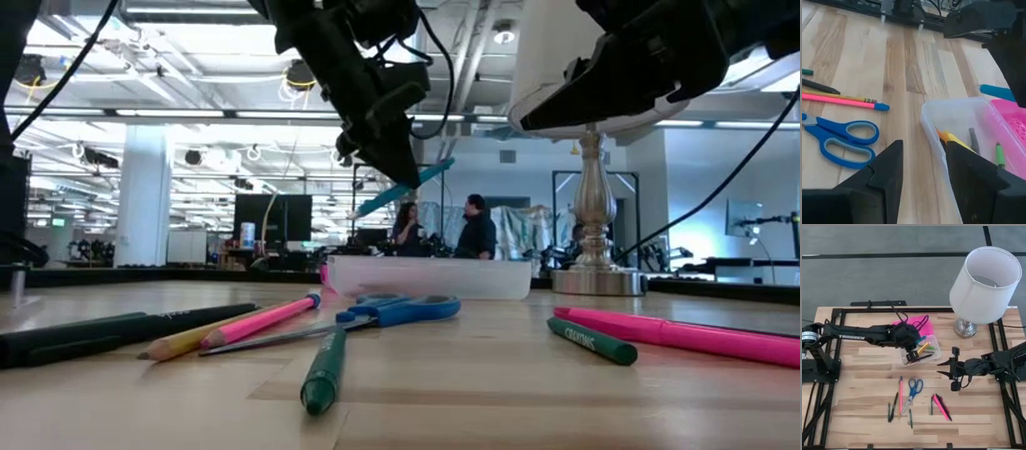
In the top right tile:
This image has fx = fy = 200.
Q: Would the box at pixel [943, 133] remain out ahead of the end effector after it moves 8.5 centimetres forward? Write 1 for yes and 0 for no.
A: 1
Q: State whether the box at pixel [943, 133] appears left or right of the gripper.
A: Right
